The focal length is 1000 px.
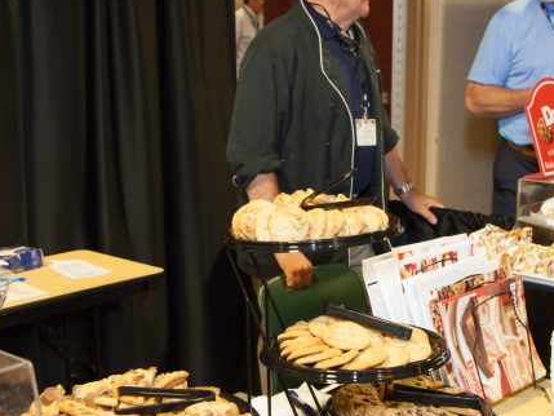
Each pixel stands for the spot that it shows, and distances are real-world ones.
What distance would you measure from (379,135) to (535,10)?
1115 millimetres

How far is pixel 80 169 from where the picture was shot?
3.46 m

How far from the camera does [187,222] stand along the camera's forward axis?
3.79 meters

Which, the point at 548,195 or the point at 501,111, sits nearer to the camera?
the point at 548,195

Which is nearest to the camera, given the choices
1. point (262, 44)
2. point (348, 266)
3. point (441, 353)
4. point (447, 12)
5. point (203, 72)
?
point (441, 353)

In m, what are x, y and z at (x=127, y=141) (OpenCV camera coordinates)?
(-0.53, -0.24, 3.59)

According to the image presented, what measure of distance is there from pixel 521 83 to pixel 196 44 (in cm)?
128

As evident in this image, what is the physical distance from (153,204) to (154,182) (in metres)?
0.08

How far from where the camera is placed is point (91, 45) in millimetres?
3518

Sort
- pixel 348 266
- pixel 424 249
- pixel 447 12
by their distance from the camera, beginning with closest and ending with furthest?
1. pixel 424 249
2. pixel 348 266
3. pixel 447 12

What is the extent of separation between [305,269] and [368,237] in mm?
375

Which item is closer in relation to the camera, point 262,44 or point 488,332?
point 488,332

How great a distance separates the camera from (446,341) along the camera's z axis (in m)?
1.81

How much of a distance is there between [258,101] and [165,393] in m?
1.62

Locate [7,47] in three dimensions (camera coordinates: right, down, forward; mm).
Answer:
(-858, -510, 3218)

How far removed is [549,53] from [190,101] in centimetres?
139

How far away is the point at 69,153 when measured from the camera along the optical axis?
3.42 meters

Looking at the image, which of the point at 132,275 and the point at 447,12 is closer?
the point at 132,275

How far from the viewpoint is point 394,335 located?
165cm

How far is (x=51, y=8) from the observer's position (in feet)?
11.0

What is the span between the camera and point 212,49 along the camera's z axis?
3.81 metres

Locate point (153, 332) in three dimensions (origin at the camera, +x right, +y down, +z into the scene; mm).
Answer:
(-465, 468, 3738)

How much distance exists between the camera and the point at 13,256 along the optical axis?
9.30ft
